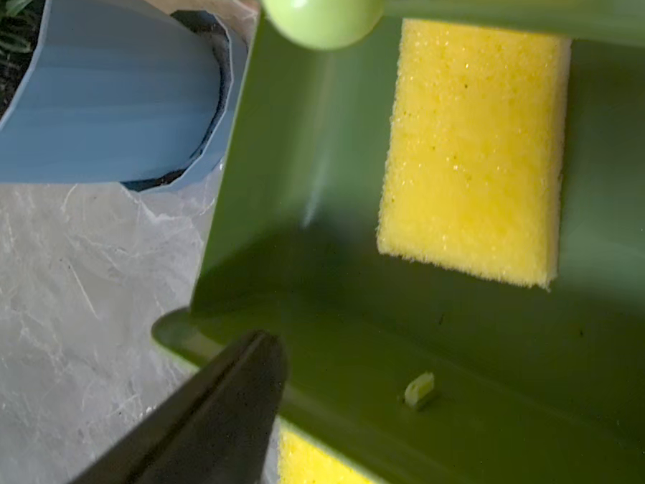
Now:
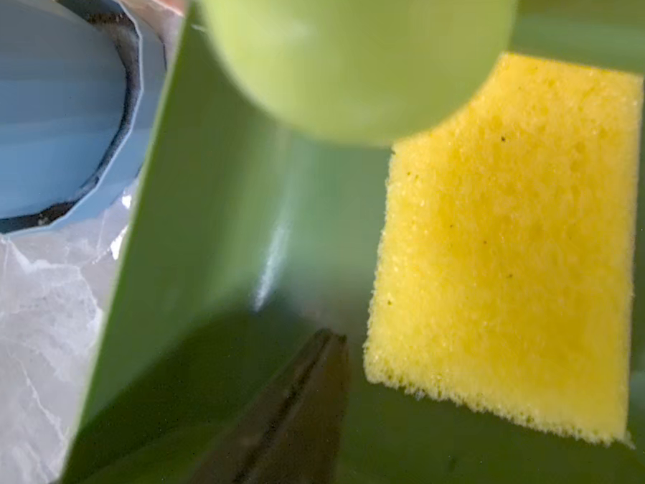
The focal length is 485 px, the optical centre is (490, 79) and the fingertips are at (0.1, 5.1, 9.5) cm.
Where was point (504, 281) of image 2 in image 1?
[466, 181]
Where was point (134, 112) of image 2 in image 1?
[226, 98]
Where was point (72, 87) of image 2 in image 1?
[183, 79]
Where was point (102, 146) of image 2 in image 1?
[204, 124]
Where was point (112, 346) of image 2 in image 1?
[218, 227]
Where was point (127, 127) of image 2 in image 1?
[222, 110]
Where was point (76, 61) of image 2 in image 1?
[186, 60]
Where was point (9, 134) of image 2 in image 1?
[144, 112]
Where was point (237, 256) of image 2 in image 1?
[295, 180]
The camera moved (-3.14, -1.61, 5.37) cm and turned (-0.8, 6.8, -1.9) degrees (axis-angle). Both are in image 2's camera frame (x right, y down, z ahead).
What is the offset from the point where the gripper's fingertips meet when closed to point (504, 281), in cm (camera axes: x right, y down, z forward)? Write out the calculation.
Same point in image 1: (466, 181)
Lens distortion: small
With the camera's turn undone = (466, 181) rotated by (0.8, -6.8, 1.9) degrees = (405, 173)
Shift in y = 173 - 281 = -108 px
Pixels from centre = 173 - 79 = 94 px
Depth = (focal length * move down - pixels from centre * move ahead) / shift = (485 * (-1.61) - 94 * 5.37) / (-108) = (-780.85 - 504.78) / (-108) = -1285.63 / (-108) = 11.9 cm
Right of the camera: about 0.3 cm
Down from the camera: about 4.6 cm
Offset = (right, down, depth) - fingertips = (0.3, 4.6, 11.9) - (0.1, 5.1, 9.5) = (0.2, -0.5, 2.4) cm
Between the fingers? no
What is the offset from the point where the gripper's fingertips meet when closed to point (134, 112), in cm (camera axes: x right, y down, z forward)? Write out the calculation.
Same point in image 1: (226, 98)
Lens distortion: small
With the camera's turn undone = (226, 98) rotated by (0.8, -6.8, 1.9) degrees = (146, 82)
Shift in y = 82 - 112 = -30 px
Pixels from centre = 82 - 79 = 3 px
Depth = (focal length * move down - pixels from centre * move ahead) / shift = (485 * (-1.61) - 3 * 5.37) / (-30) = (-780.85 - 16.11) / (-30) = -796.96 / (-30) = 26.6 cm
Right of the camera: about -19.7 cm
Down from the camera: about 1.7 cm
Offset = (right, down, depth) - fingertips = (-19.7, 1.7, 26.6) - (0.1, 5.1, 9.5) = (-19.8, -3.4, 17.1) cm
Between the fingers? no
